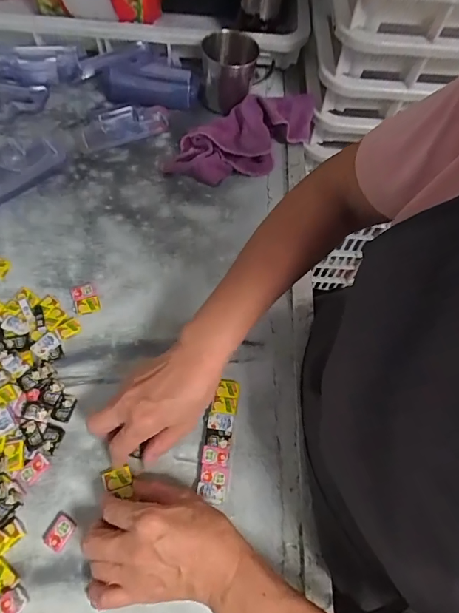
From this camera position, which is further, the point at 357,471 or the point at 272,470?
the point at 272,470

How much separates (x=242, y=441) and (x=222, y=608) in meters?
0.142

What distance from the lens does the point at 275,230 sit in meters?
0.390

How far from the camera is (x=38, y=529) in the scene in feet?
1.245

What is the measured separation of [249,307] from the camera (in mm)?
381

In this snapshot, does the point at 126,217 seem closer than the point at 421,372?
No

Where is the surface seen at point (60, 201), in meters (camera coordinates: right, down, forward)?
(-0.223, -0.139, 0.538)

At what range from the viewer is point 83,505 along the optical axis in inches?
15.45

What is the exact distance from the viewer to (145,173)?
0.578m

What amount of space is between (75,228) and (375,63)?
1.473 feet

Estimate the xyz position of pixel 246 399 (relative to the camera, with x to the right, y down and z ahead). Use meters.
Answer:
(0.017, 0.098, 0.445)

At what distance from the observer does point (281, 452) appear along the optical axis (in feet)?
1.410

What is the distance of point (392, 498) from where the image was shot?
0.830 feet

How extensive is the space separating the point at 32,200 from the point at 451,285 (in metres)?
0.499

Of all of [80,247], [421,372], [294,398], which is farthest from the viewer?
[80,247]

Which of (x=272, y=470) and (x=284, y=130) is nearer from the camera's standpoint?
(x=272, y=470)

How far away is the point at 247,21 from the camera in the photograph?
0.602m

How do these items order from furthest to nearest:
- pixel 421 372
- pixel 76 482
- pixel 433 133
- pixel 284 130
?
pixel 284 130 > pixel 76 482 > pixel 433 133 > pixel 421 372

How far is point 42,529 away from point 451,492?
0.344 m

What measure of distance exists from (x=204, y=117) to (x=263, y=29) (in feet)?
0.517

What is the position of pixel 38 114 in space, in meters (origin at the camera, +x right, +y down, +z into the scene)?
(-0.291, -0.292, 0.615)

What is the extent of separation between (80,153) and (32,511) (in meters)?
0.446

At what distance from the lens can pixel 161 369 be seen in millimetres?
373
